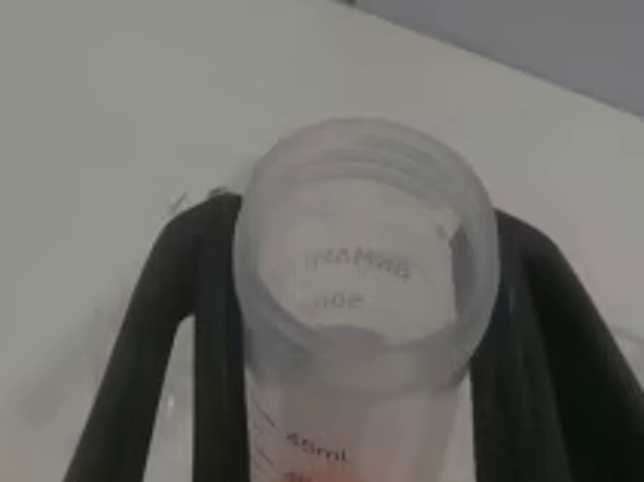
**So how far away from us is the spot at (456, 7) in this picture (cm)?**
44.9

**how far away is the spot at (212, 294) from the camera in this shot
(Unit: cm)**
11.3

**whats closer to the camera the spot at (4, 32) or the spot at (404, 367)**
spot at (404, 367)

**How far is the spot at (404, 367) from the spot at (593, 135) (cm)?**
34.1

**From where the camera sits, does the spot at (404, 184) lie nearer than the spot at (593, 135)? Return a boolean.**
true

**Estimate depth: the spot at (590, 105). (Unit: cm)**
43.9

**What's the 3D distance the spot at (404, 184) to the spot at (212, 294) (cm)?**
2.6

